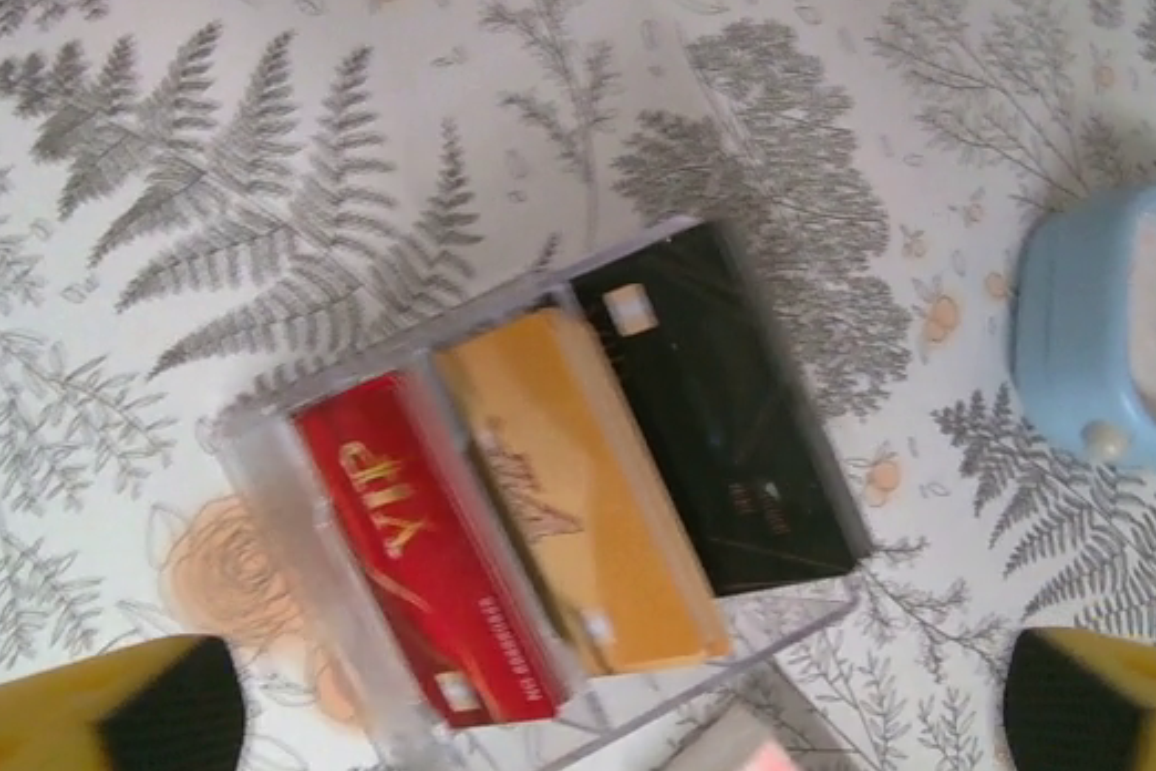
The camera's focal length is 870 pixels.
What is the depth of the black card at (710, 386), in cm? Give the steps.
Physical size: about 8.7 cm
Edges: (645, 246), (802, 581)
Size in the image = sqrt((802 - 645)^2 + (581 - 246)^2) = 370 px
Distance from the camera = focal length * physical size / size in the image = 870 * 8.7 / 370 = 20.5 cm
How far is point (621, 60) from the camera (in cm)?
25.8
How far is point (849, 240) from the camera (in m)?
0.28
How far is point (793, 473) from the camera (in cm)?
19.6
